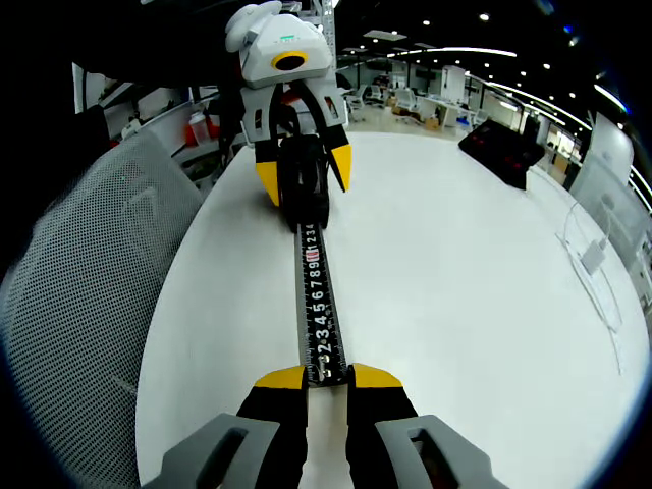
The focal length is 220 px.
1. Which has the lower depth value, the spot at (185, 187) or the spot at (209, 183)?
spot at (185, 187)
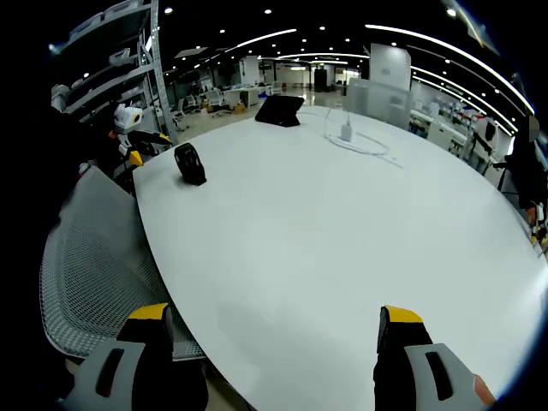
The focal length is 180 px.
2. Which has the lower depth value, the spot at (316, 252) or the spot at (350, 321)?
spot at (350, 321)
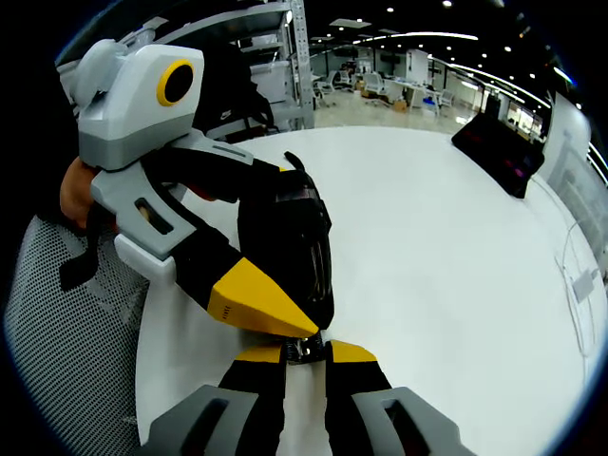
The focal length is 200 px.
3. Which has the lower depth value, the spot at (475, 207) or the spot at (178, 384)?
spot at (178, 384)
